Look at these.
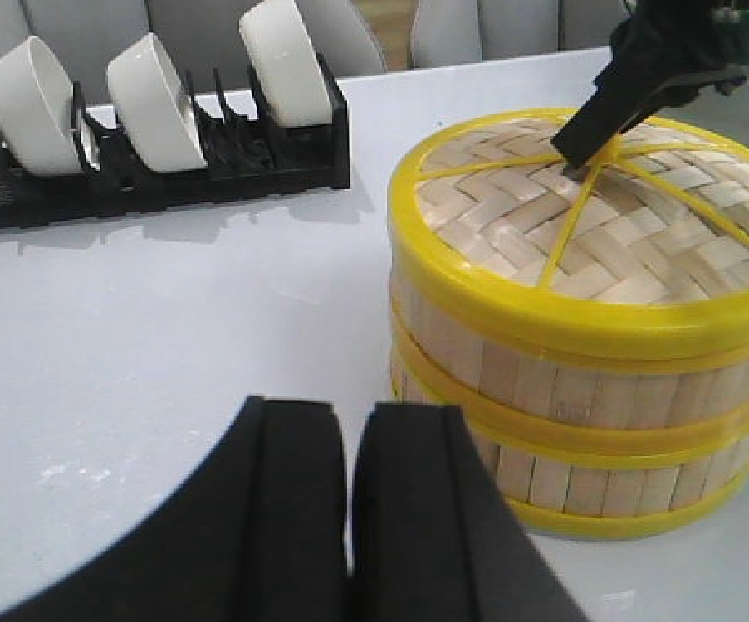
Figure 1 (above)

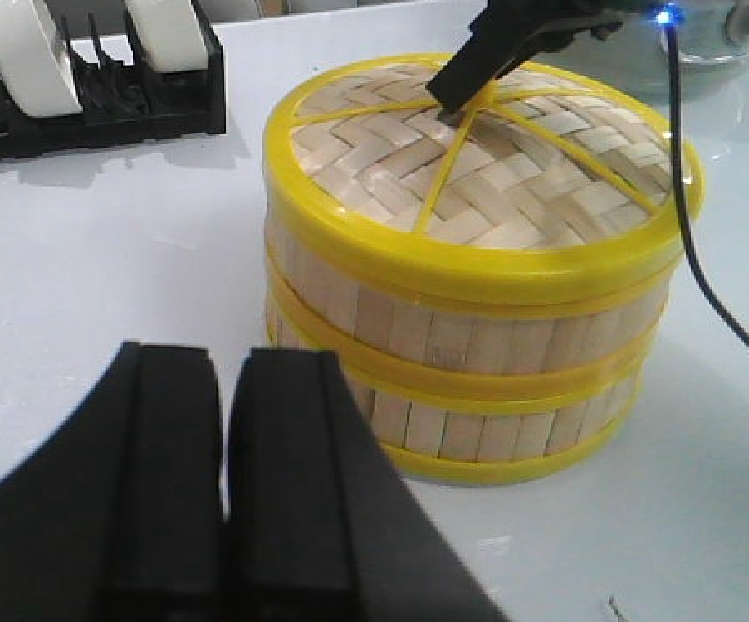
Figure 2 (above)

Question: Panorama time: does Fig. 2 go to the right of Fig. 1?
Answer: Yes

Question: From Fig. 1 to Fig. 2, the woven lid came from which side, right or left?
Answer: Right

